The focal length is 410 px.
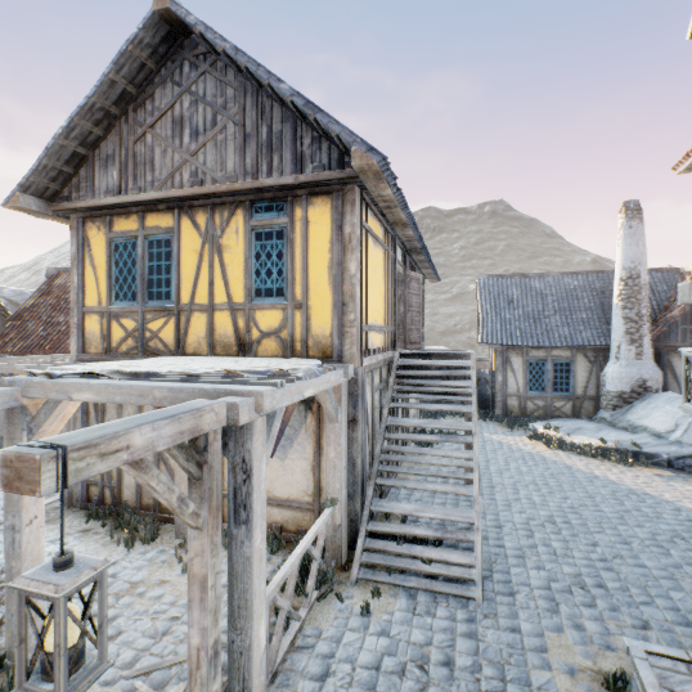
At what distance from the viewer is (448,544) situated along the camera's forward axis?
702 centimetres

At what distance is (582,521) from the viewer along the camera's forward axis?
311 inches

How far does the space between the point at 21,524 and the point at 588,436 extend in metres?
13.9

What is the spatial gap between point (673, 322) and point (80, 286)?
693 inches

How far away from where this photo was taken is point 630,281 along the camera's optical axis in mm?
14218

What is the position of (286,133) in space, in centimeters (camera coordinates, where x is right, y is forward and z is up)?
(-96, 647, 343)

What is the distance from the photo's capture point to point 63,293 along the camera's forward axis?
13.8m

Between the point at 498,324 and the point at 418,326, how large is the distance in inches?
238

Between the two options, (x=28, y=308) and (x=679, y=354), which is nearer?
(x=28, y=308)

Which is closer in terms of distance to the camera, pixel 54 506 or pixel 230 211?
pixel 230 211

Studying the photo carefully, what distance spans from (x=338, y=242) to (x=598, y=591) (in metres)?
6.21

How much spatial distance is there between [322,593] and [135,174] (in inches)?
296

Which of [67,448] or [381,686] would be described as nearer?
[67,448]

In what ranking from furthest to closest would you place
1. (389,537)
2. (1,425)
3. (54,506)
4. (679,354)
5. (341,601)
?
(679,354)
(1,425)
(54,506)
(389,537)
(341,601)

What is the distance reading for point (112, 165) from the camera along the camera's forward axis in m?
7.47

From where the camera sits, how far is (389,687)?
13.9 feet

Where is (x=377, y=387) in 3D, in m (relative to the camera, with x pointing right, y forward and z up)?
(0.60, 7.96, -0.78)

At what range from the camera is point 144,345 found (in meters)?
7.68

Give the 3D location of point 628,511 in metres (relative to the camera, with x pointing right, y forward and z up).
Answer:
(5.58, 8.36, -3.24)

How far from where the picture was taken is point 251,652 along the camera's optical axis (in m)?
3.69

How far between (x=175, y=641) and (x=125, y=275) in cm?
603

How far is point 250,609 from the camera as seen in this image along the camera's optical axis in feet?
12.1

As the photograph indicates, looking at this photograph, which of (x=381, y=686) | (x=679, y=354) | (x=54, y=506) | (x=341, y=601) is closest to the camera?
(x=381, y=686)
